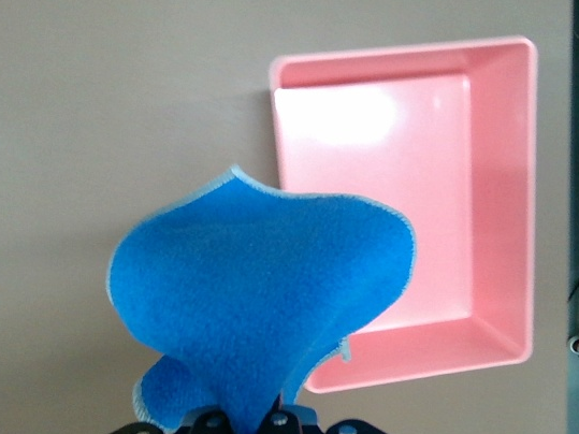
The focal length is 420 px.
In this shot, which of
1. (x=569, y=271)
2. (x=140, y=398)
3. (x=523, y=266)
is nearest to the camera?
(x=140, y=398)

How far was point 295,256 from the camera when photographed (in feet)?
0.584

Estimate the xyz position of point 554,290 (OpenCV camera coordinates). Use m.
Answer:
(0.344, 0.096, 0.536)

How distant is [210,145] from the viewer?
462mm

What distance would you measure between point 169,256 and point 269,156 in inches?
11.81

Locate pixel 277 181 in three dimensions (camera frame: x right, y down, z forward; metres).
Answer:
(-0.014, -0.041, 0.475)

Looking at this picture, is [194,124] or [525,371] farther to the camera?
[525,371]

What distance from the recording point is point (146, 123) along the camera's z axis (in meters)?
0.452

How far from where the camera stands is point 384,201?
49.4 centimetres

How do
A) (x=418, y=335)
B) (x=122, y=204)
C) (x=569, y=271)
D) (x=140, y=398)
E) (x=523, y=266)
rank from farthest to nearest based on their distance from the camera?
(x=569, y=271)
(x=418, y=335)
(x=122, y=204)
(x=523, y=266)
(x=140, y=398)

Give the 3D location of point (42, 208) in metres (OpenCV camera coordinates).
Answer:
(-0.272, -0.009, 0.452)

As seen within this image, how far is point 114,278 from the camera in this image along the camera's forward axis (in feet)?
0.624

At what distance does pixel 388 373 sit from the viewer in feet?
1.412

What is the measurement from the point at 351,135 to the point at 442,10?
6.64 inches

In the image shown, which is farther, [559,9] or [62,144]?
[559,9]

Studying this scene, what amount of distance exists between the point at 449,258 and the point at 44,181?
1.569ft

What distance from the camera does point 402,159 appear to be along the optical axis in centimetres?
48.8

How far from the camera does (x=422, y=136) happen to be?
486 mm

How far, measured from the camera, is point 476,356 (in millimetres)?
447

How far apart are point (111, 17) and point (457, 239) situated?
46.2 centimetres

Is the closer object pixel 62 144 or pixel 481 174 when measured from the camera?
pixel 62 144

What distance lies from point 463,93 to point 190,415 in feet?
1.554

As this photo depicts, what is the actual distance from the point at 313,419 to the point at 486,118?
431 millimetres
